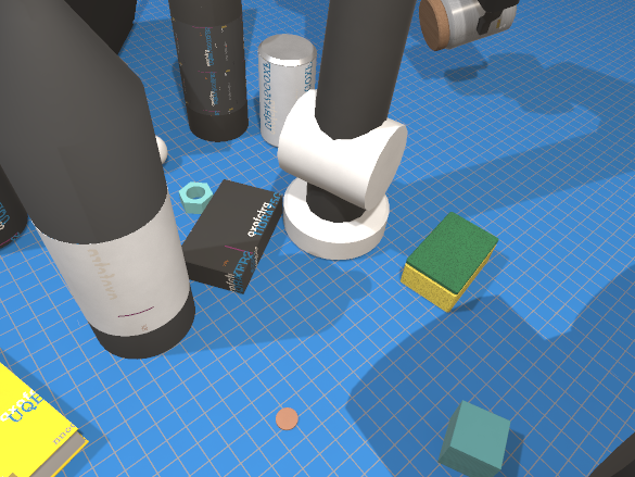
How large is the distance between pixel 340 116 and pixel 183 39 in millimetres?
227

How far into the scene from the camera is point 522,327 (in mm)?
479

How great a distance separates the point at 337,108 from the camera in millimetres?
416

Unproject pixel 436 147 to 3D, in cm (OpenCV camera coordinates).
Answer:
(16.0, -12.2, 65.4)

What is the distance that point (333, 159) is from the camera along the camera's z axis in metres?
0.44

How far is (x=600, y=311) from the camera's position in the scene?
49.6 centimetres

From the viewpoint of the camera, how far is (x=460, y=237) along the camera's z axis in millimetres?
500

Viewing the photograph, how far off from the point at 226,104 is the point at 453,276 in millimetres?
332

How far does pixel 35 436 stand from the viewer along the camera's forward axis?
1.202 ft

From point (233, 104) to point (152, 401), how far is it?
0.35m

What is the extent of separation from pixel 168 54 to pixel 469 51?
0.49m

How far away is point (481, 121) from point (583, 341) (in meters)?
0.35

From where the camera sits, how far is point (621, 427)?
419mm

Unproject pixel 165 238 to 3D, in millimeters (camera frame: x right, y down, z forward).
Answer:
(-108, 0, 362)

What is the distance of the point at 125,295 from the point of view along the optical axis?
1.204 ft

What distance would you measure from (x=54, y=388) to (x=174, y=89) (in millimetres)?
433

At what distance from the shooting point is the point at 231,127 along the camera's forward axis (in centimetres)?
62.3

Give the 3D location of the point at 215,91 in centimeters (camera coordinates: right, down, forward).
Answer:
(-11.6, -16.9, 57.8)
